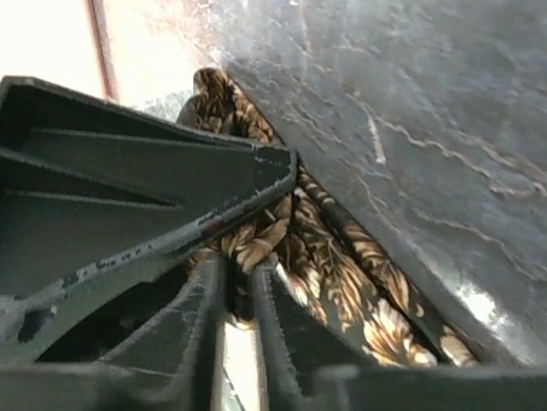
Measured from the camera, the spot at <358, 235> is 14.0 centimetres away.
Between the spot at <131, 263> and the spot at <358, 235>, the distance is 5.6 centimetres.
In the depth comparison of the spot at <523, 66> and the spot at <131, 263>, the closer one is the spot at <523, 66>.
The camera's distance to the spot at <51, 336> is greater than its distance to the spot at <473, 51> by 2.9 centimetres.
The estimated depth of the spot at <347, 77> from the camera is 12.4 centimetres.
